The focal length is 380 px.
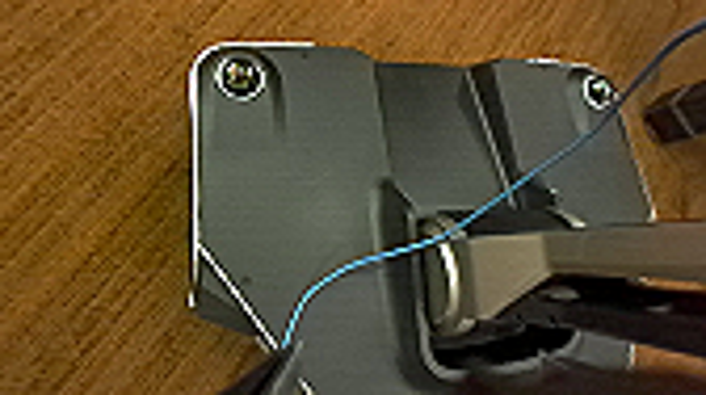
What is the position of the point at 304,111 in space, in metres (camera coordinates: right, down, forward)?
(-0.058, -0.103, 0.457)

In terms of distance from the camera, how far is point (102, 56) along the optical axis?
2.208 ft

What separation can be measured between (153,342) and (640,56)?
4.380 feet

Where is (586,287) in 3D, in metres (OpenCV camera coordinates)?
(0.168, 0.065, 0.275)

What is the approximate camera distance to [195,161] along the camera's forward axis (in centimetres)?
41.1

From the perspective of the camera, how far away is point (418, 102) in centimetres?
54.7

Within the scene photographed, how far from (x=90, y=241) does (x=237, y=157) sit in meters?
0.397

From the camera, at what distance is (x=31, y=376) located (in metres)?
0.595

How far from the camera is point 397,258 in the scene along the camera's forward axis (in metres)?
0.416

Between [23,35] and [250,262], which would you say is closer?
[250,262]

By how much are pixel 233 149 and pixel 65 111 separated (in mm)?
439

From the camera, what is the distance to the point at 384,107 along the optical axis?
52.8 cm

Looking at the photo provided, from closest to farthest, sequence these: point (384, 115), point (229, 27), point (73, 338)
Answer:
point (384, 115) < point (73, 338) < point (229, 27)

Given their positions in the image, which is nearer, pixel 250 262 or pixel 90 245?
pixel 250 262

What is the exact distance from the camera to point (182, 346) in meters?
0.650

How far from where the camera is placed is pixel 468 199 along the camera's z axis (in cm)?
52.5

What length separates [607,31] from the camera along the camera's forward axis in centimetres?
101.8

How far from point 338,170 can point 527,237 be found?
0.218 meters

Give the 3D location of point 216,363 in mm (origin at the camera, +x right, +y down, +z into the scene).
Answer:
(-237, 288, 662)

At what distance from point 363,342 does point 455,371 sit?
0.102 meters

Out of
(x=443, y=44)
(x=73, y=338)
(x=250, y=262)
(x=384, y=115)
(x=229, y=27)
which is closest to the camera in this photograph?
(x=250, y=262)

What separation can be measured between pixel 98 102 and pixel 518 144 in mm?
694

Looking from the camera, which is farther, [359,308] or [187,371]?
[187,371]
